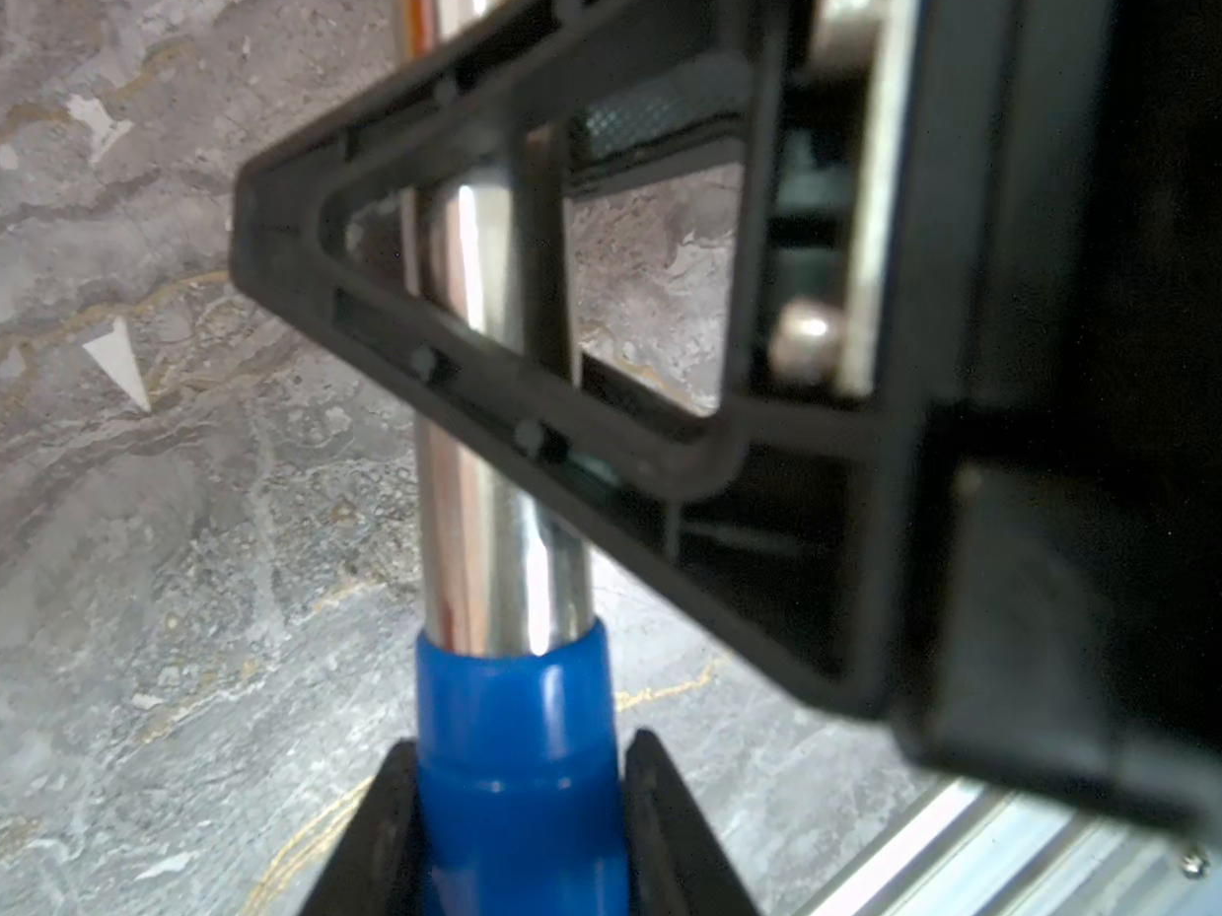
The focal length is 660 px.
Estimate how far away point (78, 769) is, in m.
0.151
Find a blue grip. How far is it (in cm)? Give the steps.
Position in the image: (519, 777)
Edge pixels: (420, 802), (619, 793)
Apparent size = √((619 - 420)² + (802 - 793)²) = 199 px
Real size ≈ 2.3 cm
Depth = focal length · real size / apparent size = 660 · 2.3 / 199 = 7.6 cm
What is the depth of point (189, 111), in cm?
14.8
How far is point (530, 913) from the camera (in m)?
0.074
